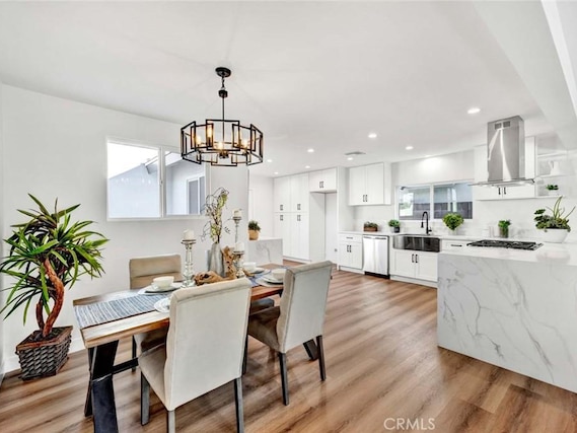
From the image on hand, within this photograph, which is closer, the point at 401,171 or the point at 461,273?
the point at 461,273

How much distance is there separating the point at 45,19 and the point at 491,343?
13.3 feet

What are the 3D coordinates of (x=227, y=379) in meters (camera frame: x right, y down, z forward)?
(-0.36, 0.98, 1.63)

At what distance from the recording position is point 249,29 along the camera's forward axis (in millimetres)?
1685

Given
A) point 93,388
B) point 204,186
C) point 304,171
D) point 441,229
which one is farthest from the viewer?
point 304,171

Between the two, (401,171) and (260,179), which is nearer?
(401,171)

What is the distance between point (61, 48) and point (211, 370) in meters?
2.35

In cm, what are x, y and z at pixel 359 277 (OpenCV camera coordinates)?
(149, 128, 574)

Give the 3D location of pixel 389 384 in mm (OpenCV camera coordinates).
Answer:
(790, 1312, 2138)

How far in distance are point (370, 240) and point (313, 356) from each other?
3.65 metres

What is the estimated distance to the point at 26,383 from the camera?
2.18 m

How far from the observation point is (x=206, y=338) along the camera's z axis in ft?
4.81

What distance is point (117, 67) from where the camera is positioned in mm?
2107

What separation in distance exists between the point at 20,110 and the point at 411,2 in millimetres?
3251

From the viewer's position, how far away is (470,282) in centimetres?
257

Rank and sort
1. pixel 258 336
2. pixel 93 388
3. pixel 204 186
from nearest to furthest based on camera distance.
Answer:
pixel 93 388, pixel 258 336, pixel 204 186

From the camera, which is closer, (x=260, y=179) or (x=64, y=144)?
(x=64, y=144)

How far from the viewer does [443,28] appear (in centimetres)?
170

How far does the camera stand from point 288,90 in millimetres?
2522

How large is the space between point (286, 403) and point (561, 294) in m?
2.22

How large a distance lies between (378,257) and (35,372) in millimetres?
5212

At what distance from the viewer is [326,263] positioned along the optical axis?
210cm

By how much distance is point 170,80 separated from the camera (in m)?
2.32
